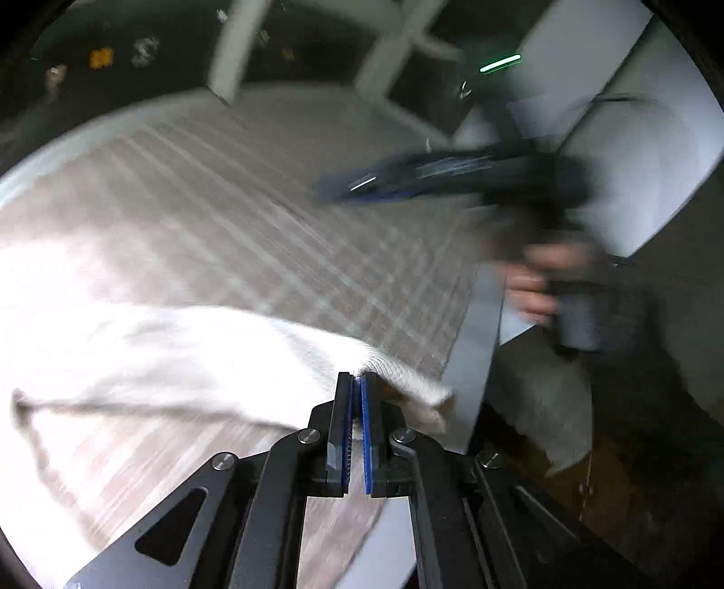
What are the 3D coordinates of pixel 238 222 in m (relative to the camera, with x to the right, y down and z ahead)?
(-0.146, -0.101, 0.305)

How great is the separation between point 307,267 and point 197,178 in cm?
20.8

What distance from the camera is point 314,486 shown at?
2.70 inches

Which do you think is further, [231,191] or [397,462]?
[231,191]

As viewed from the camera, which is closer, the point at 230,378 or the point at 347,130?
the point at 230,378

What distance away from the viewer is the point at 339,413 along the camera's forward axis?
97 mm

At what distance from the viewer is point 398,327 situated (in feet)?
1.095

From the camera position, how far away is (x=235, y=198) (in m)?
0.321

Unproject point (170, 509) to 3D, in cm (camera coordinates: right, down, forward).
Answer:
(-4.9, 5.2, 4.5)

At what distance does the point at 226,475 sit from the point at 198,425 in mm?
153

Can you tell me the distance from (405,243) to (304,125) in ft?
1.212

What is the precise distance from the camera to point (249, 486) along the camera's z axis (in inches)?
2.55

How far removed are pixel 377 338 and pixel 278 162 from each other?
0.323 meters

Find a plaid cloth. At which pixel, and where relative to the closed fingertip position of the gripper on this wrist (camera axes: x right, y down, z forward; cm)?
(253,208), offset (-13.6, -16.1, 19.5)

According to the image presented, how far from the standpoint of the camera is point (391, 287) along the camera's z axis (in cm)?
36.3

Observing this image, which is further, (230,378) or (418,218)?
(418,218)

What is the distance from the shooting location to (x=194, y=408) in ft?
0.578

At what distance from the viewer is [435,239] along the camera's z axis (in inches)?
18.87

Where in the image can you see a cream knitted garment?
(171,358)
